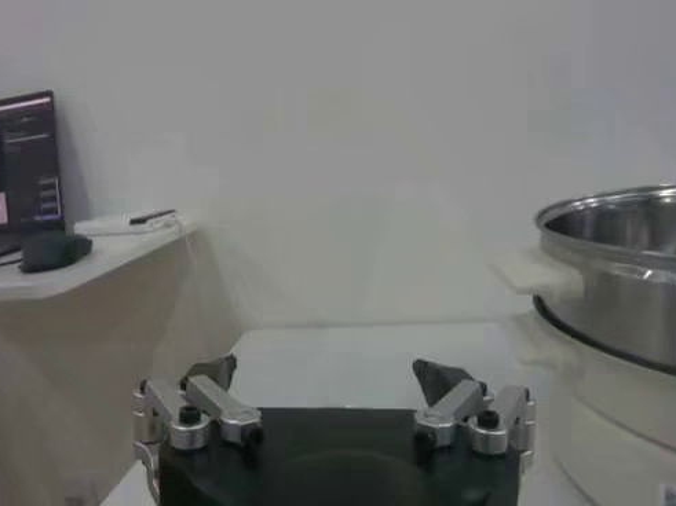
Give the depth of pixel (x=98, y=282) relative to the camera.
~850 millimeters
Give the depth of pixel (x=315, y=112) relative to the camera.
~710 millimeters
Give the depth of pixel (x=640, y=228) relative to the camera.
~465 millimeters
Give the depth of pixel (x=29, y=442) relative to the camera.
~989 millimeters
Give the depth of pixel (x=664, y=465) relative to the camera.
~311 millimeters
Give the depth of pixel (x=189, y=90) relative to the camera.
~737 millimeters
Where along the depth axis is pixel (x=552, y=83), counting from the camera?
~646 millimeters
